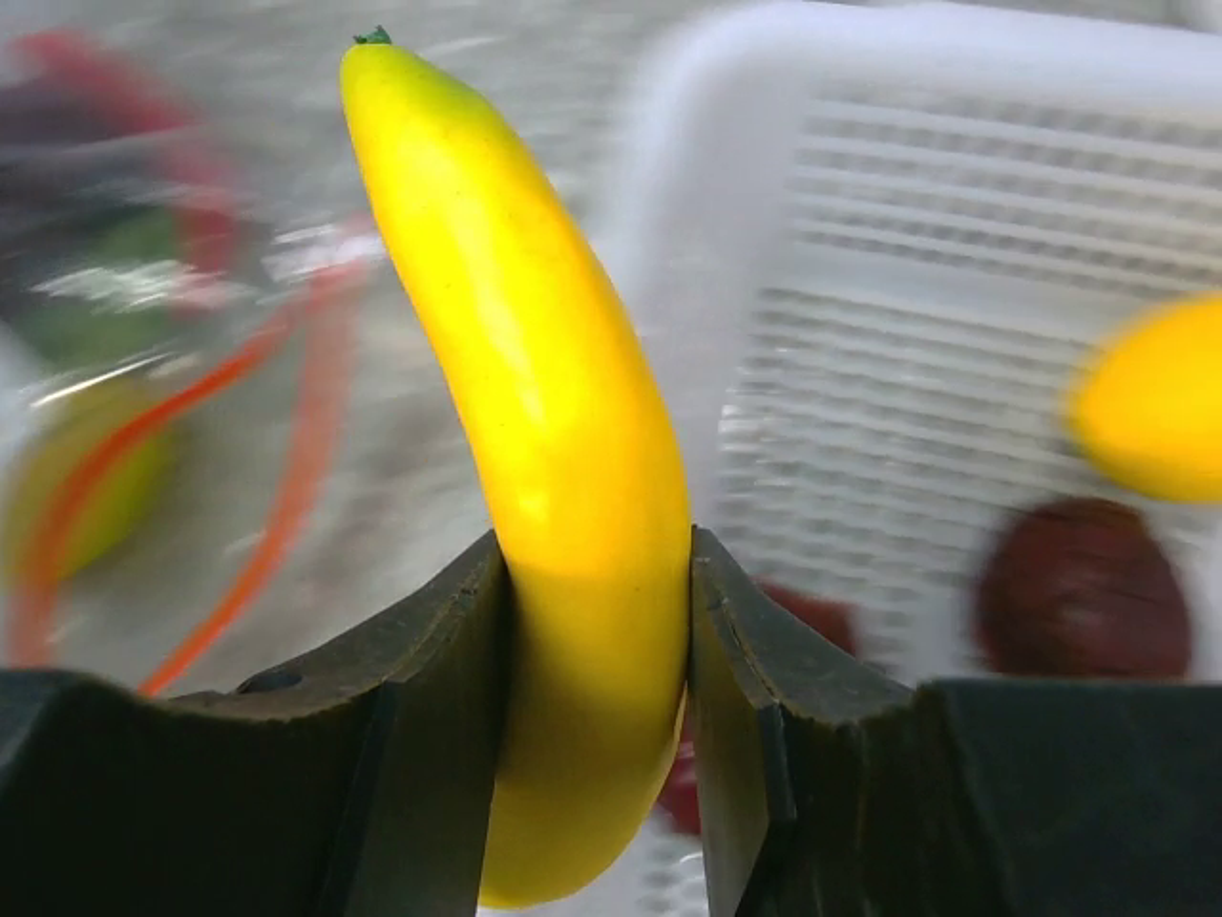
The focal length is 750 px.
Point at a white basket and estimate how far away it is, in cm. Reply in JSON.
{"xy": [881, 220], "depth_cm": 26.7}
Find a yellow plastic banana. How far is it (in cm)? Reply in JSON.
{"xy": [524, 319], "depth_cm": 11.2}
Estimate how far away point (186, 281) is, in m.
0.338
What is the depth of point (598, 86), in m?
0.321
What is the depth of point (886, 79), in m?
0.211
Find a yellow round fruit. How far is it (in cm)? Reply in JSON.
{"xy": [1148, 400], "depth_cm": 23.1}
